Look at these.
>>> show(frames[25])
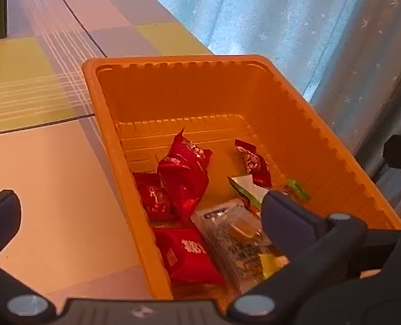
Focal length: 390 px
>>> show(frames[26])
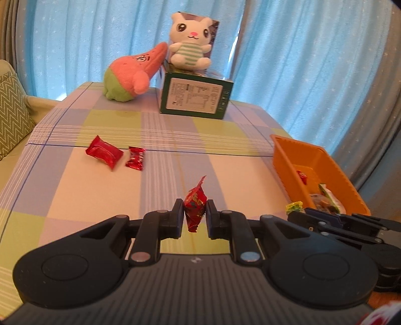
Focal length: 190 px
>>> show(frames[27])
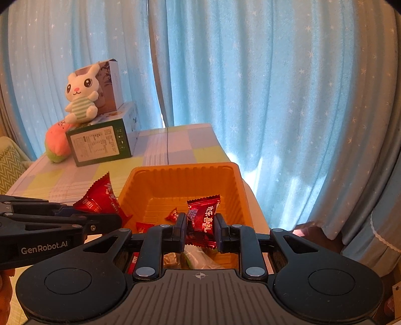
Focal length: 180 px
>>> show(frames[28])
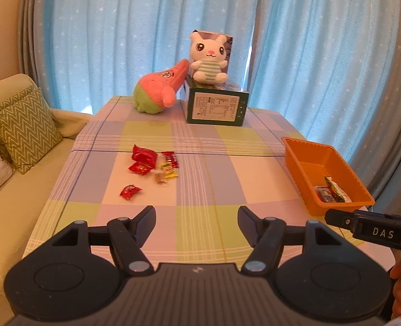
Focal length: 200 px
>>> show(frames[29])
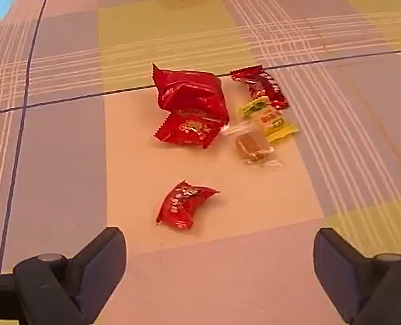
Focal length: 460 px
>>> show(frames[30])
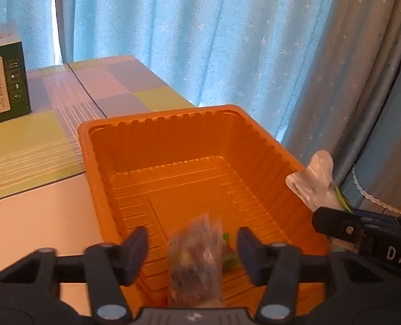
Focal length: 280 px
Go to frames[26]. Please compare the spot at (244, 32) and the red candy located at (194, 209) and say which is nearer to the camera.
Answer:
the red candy located at (194, 209)
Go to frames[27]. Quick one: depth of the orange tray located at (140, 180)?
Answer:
0.374m
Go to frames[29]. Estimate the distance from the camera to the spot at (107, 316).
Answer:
0.262m
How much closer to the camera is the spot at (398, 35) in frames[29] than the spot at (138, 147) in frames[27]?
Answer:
0.149m
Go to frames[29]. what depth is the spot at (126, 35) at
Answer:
0.479m
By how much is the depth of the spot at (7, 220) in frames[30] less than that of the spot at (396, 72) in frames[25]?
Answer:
0.857m
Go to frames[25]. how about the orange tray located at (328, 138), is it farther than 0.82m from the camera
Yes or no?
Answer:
no
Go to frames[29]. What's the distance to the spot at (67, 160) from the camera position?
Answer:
0.355m
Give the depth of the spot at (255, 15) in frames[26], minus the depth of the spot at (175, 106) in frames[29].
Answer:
0.226m
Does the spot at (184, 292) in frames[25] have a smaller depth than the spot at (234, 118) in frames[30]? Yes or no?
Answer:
yes
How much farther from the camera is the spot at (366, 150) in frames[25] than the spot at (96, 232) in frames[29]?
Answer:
1.052m
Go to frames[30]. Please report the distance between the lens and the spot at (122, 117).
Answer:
0.315m
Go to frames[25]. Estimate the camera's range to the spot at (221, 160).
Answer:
0.400m
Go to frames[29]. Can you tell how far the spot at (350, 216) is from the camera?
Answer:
0.301m
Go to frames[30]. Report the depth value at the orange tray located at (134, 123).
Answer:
0.315m
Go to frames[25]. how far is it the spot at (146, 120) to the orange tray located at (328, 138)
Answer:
0.189m
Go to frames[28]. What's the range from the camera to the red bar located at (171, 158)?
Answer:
0.472m
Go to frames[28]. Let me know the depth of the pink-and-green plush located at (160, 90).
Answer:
0.634m
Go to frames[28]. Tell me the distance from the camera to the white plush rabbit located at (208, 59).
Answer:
0.580m
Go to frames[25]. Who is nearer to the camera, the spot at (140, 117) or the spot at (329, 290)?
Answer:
the spot at (329, 290)
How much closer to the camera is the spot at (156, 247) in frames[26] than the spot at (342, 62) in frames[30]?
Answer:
0.887m
